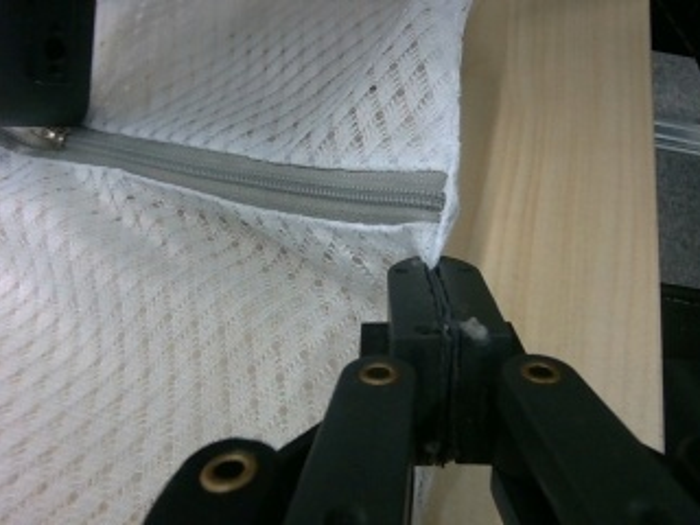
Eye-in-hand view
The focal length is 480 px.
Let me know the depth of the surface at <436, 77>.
0.130m.
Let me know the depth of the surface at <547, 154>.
0.150m.
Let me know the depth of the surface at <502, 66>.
0.173m.
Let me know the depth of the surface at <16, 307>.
0.130m.
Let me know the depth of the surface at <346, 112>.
0.144m.
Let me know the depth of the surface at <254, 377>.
0.117m.
